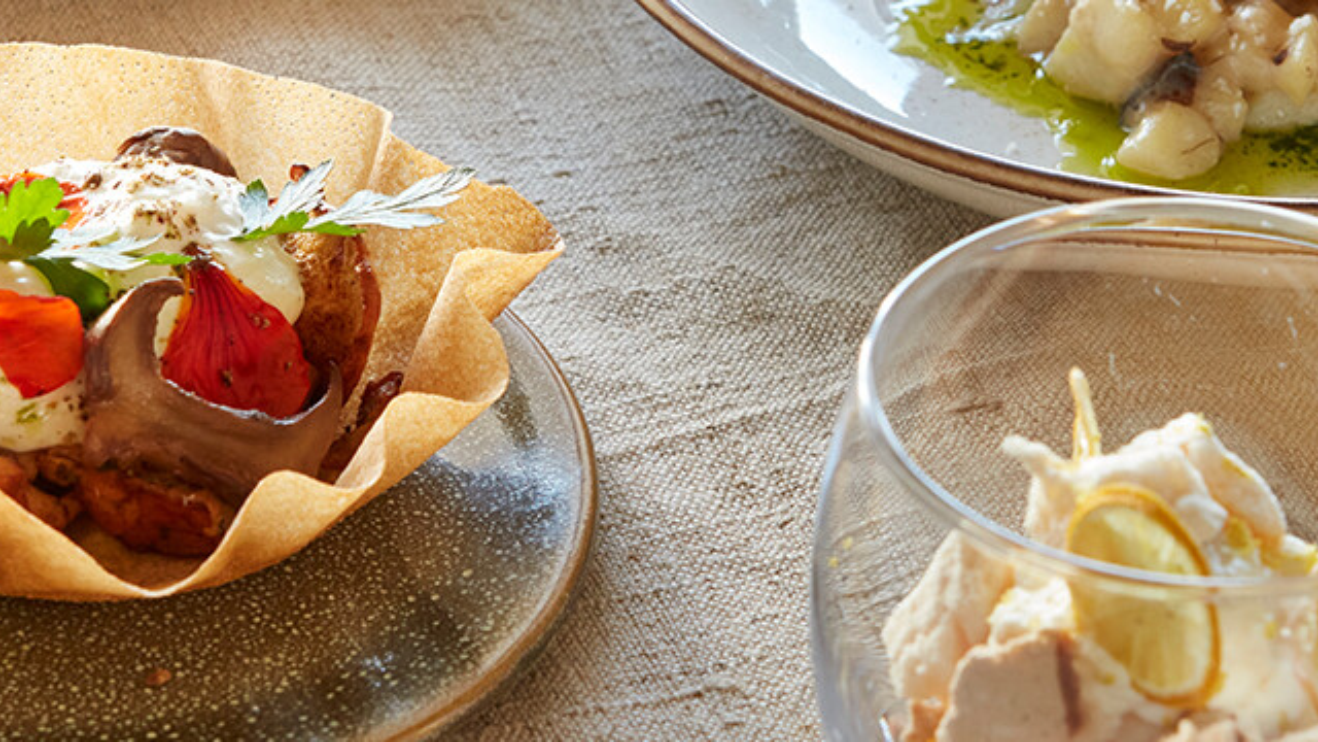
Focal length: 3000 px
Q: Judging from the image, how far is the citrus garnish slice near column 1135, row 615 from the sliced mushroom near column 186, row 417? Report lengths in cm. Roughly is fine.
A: My estimate is 17 cm.
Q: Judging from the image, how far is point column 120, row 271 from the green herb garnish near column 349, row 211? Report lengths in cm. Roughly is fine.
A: My estimate is 4 cm.
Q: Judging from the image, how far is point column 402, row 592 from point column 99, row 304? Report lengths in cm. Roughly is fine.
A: My estimate is 7 cm.
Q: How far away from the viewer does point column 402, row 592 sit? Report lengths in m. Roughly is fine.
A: About 0.48 m from the camera.
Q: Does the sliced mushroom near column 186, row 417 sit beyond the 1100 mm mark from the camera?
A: No.
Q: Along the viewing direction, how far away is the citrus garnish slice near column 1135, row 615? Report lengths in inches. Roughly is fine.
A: It's roughly 14 in from the lens.
